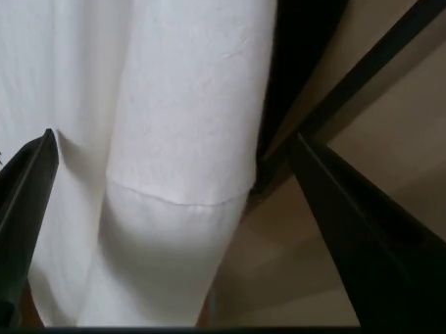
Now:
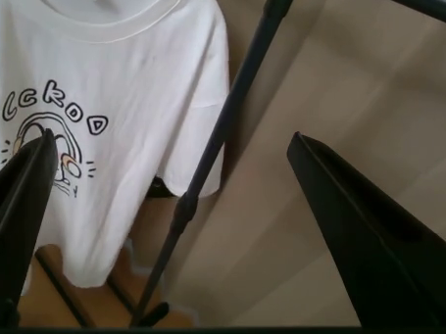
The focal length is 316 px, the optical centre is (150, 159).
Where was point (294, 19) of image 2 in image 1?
out of view
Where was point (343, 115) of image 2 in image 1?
out of view
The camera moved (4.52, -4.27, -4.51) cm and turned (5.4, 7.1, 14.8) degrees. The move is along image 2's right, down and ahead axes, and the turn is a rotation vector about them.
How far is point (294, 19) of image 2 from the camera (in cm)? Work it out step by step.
Match in image 1: out of view, so can't triangulate
Estimated depth ≈ 46.8 cm
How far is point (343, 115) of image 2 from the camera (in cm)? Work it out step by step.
Match in image 1: out of view, so can't triangulate
Estimated depth ≈ 47.2 cm
